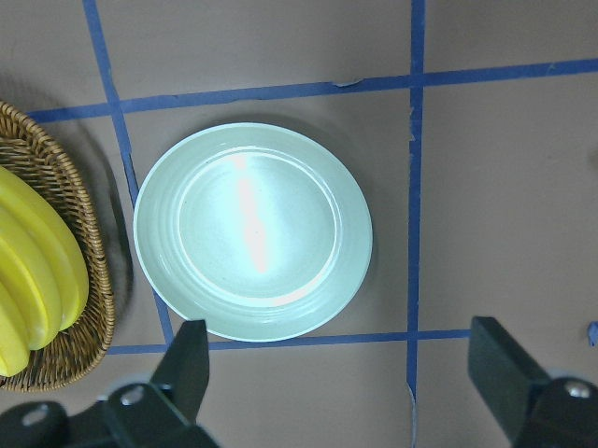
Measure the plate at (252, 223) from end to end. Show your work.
Real size: about 19.5 cm
Endpoints: (134, 232), (371, 232)
Apparent size = 371 - 134 = 237 px
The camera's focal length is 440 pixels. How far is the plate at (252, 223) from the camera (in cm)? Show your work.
Depth = focal length * real size / apparent size = 440 * 19.5 / 237 = 36.2 cm
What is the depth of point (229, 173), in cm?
35.8
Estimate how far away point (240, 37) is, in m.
0.33
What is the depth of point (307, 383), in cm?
44.9
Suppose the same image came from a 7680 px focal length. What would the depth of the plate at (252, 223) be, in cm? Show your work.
Depth = focal length * real size / apparent size = 7680 * 19.5 / 237 = 631.9 cm
